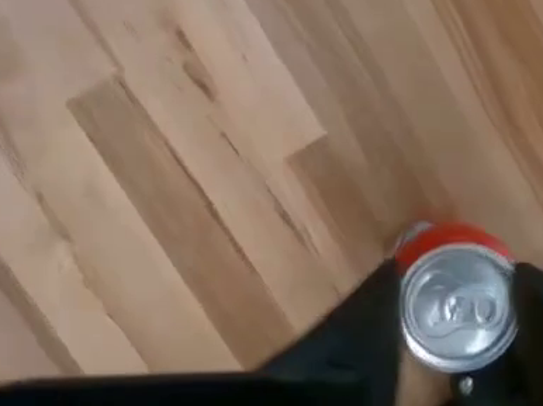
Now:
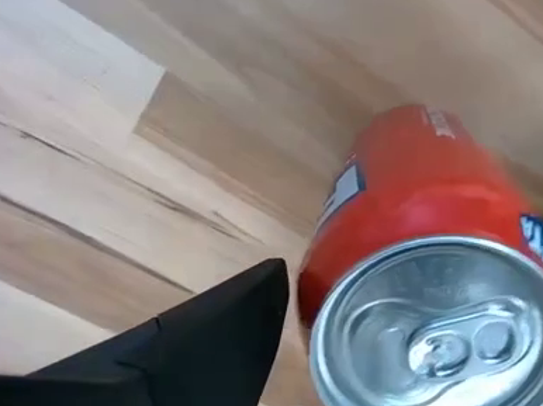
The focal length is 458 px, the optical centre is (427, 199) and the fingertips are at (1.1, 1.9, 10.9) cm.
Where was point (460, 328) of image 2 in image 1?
[472, 296]
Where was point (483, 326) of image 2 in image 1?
[482, 299]
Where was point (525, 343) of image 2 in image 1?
[499, 315]
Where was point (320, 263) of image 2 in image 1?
[407, 250]
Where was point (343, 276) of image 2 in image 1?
[425, 253]
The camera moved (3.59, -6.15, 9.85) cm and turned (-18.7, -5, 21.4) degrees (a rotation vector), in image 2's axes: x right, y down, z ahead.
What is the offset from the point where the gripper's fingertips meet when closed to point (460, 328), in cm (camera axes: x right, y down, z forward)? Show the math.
Same point in image 1: (472, 296)
Lens distortion: small
With the camera's turn undone = (472, 296) rotated by (18.7, 5, -21.4) degrees = (516, 118)
Parallax in y = 118 - 328 = -210 px
Pixels from centre = 118 - 199 = -81 px
Depth = (focal length * move down - pixels from centre * move ahead) / parallax = (458 * (-6.15) - (-81) * 9.85) / (-210) = (-2816.7 - (-797.85)) / (-210) = -2018.85 / (-210) = 9.6 cm
Right of the camera = (x - centre x) * depth / focal length = (460 - 427) * 9.6 / 458 = 0.7 cm
Down from the camera = (y - centre y) * depth / focal length = (328 - 199) * 9.6 / 458 = 2.7 cm
Offset = (right, down, depth) - fingertips = (0.7, 2.7, 9.6) - (1.1, 1.9, 10.9) = (-0.4, 0.8, -1.3) cm
Between the fingers? yes
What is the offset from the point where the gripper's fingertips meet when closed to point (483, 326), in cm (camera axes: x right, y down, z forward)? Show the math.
Same point in image 1: (482, 299)
Lens distortion: small
With the camera's turn undone = (482, 299) rotated by (18.7, 5, -21.4) degrees = (527, 117)
Parallax in y = 117 - 326 = -209 px
Pixels from centre = 117 - 199 = -82 px
Depth = (focal length * move down - pixels from centre * move ahead) / parallax = (458 * (-6.15) - (-82) * 9.85) / (-209) = (-2816.7 - (-807.7)) / (-209) = -2009 / (-209) = 9.6 cm
Right of the camera = (x - centre x) * depth / focal length = (483 - 427) * 9.6 / 458 = 1.2 cm
Down from the camera = (y - centre y) * depth / focal length = (326 - 199) * 9.6 / 458 = 2.7 cm
Offset = (right, down, depth) - fingertips = (1.2, 2.7, 9.6) - (1.1, 1.9, 10.9) = (0.1, 0.8, -1.3) cm
Between the fingers? yes
